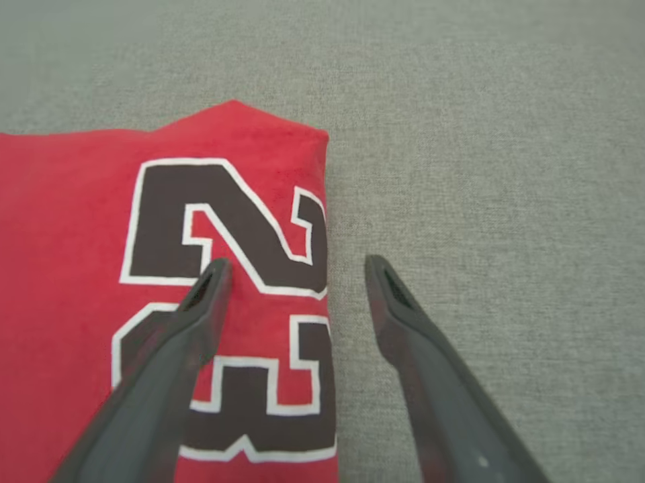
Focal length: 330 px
Prompt: Estimate how far the surface at 633,93 lies from the surface at 496,372 in the physical scene. A rough figure will do.
Response: 0.19 metres

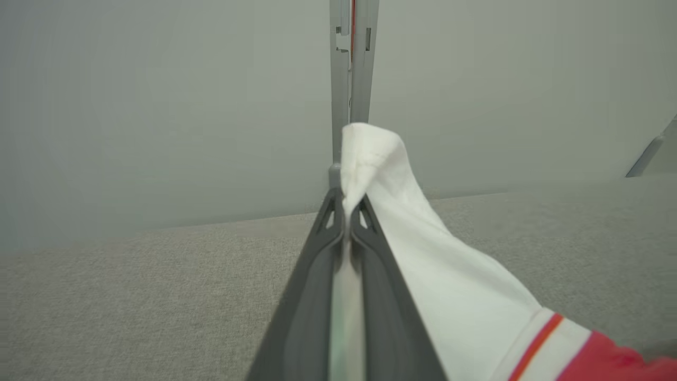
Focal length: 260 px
Prompt: Estimate how far the surface at 87,148 lies from the surface at 163,209 in the physical scene. A rough figure will do.
Response: 0.17 metres

